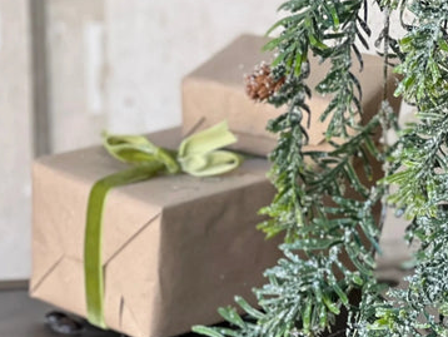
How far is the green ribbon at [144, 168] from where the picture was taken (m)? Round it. Depth: 1.35 meters.
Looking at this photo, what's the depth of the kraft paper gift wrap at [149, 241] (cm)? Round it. Close to 131 centimeters.
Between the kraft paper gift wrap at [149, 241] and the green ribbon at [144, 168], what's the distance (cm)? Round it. Straight line: 7 centimeters.
